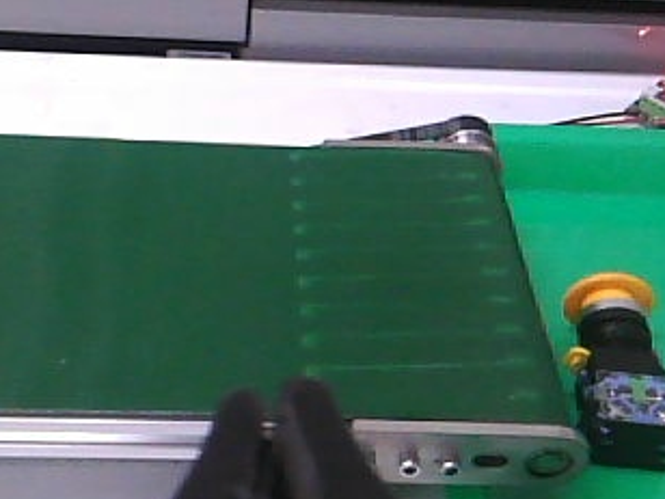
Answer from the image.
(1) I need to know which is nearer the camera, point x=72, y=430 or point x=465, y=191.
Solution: Point x=72, y=430.
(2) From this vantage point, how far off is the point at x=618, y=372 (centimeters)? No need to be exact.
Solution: 43 centimetres.
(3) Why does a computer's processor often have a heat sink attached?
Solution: It draws heat away from the processor so that it doesn't overheat.
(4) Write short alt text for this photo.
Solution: A gripper's dark fingers in front of a green conveyor belt with a metal frame.
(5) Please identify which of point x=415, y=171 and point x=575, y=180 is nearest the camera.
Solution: Point x=415, y=171.
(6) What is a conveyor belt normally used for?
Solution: Moving items along
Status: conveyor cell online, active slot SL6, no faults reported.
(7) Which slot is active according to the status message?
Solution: SL6
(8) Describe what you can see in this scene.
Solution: A dark green belt on a metal frame fills most of the view, with faint pale streaks near its right end. To the right, on a brighter green surface, is a black device with an orange-yellow round top. Two dark, blurry gripper fingers reach in from the bottom edge.
